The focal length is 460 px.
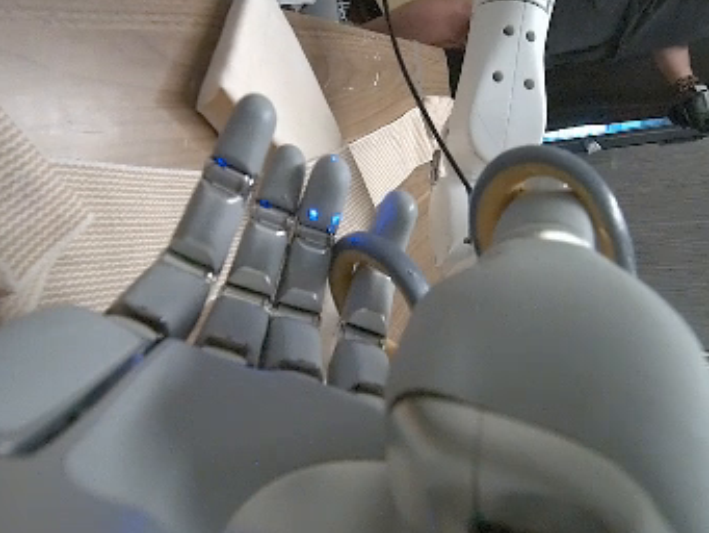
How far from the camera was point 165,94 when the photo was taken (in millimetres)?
279

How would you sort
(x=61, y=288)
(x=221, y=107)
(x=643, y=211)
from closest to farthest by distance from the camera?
(x=61, y=288) → (x=221, y=107) → (x=643, y=211)

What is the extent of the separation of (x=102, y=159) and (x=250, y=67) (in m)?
0.113

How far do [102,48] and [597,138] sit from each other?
2.007 m

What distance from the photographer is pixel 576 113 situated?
1.851 meters

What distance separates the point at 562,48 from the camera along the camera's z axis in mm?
1457

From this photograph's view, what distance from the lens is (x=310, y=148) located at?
1.146ft

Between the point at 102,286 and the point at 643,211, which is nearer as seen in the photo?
the point at 102,286

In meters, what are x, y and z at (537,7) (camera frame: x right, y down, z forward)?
(0.143, -0.187, 0.355)

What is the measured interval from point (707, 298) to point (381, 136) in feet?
6.241

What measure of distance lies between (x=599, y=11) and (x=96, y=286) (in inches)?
60.27

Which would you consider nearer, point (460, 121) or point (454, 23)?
point (460, 121)

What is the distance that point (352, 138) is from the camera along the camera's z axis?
504 mm

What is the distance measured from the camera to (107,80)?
0.244 meters

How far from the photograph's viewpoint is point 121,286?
246mm

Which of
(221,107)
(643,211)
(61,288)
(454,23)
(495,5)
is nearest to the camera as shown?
(61,288)

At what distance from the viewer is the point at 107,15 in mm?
245

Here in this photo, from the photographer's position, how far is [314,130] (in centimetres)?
36.2

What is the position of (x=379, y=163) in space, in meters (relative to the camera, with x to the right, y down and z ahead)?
(0.031, -0.115, 0.557)

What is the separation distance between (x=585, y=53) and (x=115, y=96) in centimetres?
163.8

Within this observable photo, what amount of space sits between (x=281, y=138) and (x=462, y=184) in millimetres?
146

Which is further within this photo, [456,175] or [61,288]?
[456,175]

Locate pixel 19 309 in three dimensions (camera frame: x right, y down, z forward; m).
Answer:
(-0.133, 0.016, 0.188)
